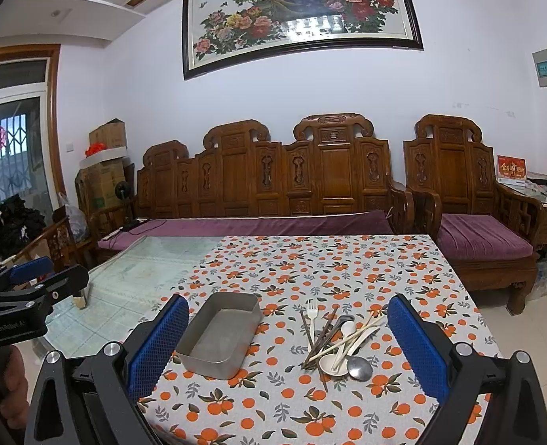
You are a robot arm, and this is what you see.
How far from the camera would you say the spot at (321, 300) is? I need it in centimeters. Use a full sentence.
The spot at (321, 300) appears at a camera distance of 56.9 cm.
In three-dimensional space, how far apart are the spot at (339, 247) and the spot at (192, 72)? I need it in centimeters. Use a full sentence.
The real-world distance between the spot at (339, 247) and the spot at (192, 72) is approximately 178.5 cm.
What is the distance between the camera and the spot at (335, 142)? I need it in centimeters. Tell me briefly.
The spot at (335, 142) sits 149.0 cm from the camera.
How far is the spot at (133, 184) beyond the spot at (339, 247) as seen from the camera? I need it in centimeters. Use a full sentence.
Depth-wise, the spot at (133, 184) exceeds the spot at (339, 247) by 127.5 cm.
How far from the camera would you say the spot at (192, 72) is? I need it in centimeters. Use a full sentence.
The spot at (192, 72) lies at roughly 163.9 cm from the camera.
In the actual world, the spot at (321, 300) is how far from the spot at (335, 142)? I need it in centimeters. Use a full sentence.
The 3D distance between the spot at (321, 300) and the spot at (335, 142) comes to 119.9 cm.
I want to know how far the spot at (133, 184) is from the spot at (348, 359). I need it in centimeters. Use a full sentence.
The 3D distance between the spot at (133, 184) and the spot at (348, 359) comes to 238.7 cm.
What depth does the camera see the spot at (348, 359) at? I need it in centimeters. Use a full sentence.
The image puts the spot at (348, 359) at a depth of 36.7 cm.
